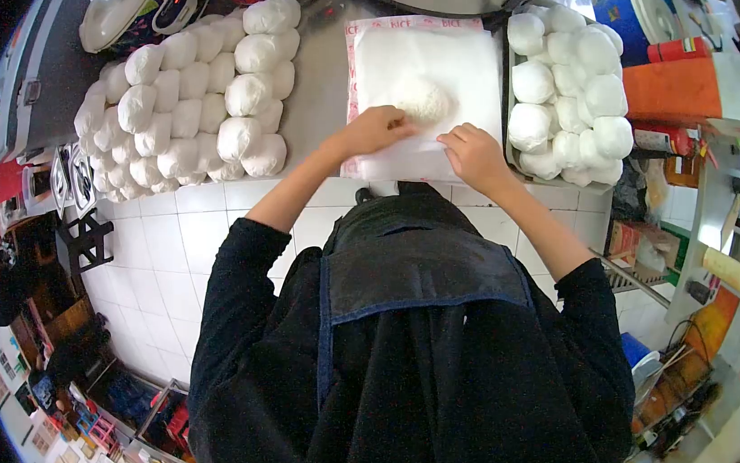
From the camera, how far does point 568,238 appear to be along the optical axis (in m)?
0.346

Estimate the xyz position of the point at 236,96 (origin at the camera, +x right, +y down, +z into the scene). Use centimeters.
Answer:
(-21.3, -21.4, 36.4)

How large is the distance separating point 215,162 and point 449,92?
1.379 feet

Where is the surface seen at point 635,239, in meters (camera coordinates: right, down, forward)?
(1.383, 0.031, 0.941)

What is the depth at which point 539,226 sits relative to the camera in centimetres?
35.4

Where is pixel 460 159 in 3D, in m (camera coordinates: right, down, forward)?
(0.124, -0.101, 0.363)

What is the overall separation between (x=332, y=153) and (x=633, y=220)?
1651mm

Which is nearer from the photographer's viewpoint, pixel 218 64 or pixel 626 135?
pixel 626 135

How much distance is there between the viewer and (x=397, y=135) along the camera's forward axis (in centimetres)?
39.4

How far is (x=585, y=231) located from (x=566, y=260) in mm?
1350

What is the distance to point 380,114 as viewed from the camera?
37.8 cm

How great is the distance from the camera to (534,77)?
0.351 m

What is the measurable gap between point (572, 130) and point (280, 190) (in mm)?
476

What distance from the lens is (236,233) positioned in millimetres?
329

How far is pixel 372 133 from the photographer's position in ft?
1.218

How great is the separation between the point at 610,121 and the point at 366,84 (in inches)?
16.29

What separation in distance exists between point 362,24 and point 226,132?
0.302 meters

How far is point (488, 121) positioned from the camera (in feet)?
1.393

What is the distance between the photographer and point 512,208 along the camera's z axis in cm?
36.4
